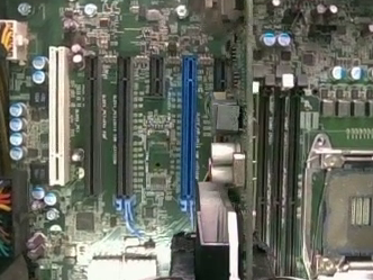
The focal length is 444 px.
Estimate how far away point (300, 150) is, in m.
0.292
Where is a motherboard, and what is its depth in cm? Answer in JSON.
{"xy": [364, 63], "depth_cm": 29.1}
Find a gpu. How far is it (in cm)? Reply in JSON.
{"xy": [217, 263], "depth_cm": 11.7}
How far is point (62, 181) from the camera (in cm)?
27.3
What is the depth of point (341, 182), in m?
0.293
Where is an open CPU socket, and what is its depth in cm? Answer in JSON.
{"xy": [357, 214], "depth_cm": 29.5}
